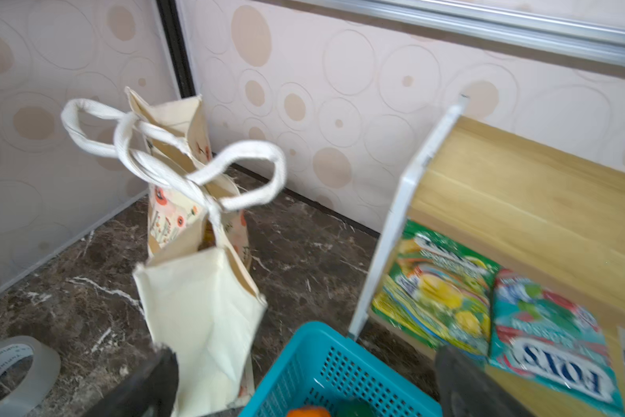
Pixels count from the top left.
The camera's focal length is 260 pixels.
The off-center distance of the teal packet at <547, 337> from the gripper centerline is 0.279 m to the right.
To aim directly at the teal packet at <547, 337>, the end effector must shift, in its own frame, down.
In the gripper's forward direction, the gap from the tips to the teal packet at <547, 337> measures 0.144 m.
